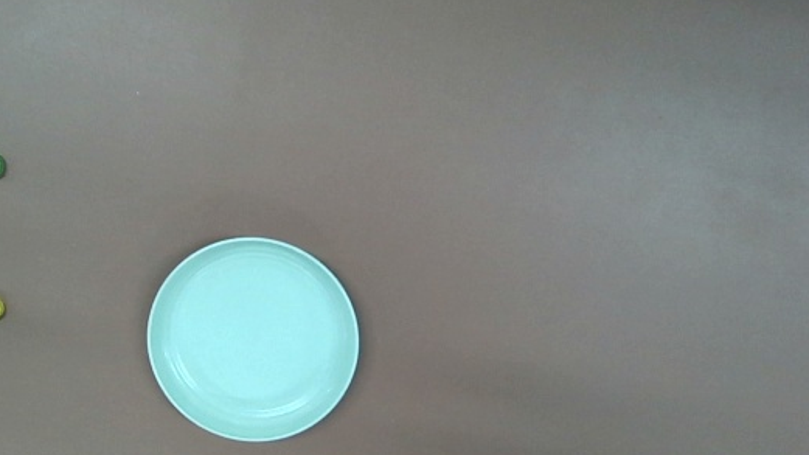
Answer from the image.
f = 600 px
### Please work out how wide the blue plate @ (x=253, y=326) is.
19.8 cm

